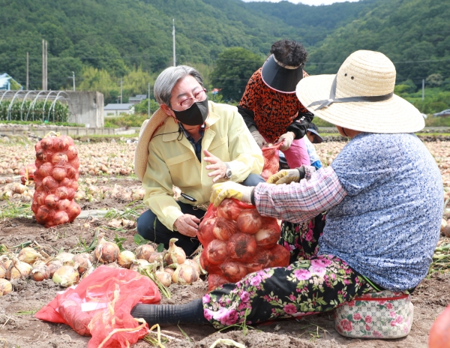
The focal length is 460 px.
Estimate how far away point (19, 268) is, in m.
2.447
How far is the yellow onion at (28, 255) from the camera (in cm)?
263.5
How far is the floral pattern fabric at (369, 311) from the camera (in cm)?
177.2
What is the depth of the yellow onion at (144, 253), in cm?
267.8
